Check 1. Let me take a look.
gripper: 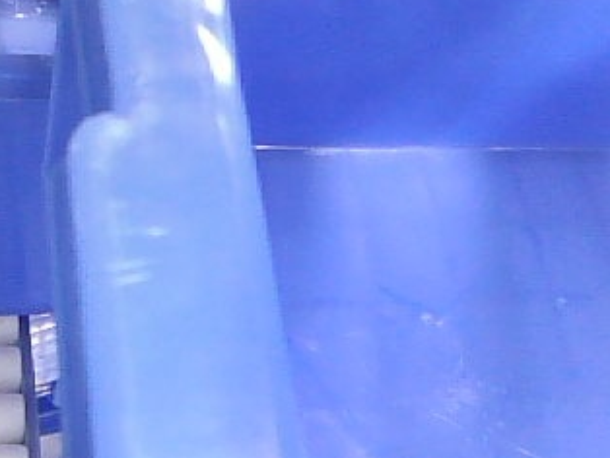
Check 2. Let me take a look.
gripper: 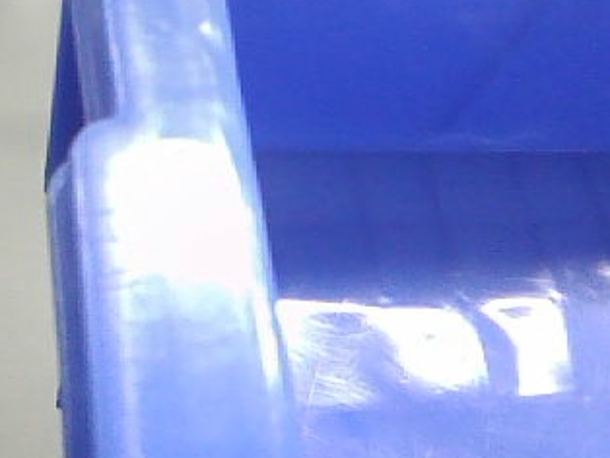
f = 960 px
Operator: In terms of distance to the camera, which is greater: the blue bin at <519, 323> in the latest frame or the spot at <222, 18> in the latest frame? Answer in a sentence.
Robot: Between the spot at <222, 18> in the latest frame and the blue bin at <519, 323> in the latest frame, the one that lies farther from the camera is the blue bin at <519, 323> in the latest frame.
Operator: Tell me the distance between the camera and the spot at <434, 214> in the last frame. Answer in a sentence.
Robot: The estimated depth of the spot at <434, 214> in the last frame from the camera is 33.3 centimeters.
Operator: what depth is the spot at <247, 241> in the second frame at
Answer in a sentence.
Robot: The distance between the camera and the spot at <247, 241> in the second frame comes out to 11.2 centimeters.
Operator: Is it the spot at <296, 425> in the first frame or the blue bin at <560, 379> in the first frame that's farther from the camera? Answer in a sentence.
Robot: As for the spot at <296, 425> in the first frame and the blue bin at <560, 379> in the first frame, the farther away is the blue bin at <560, 379> in the first frame.
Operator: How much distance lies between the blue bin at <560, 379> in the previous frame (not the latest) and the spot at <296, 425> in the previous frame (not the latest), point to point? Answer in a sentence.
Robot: Measured point to point, the blue bin at <560, 379> in the previous frame (not the latest) and the spot at <296, 425> in the previous frame (not the latest) are 23.2 centimeters apart.
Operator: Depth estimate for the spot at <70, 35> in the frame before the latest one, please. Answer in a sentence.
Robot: The z-distance from the camera to the spot at <70, 35> in the frame before the latest one is 16.6 centimeters.
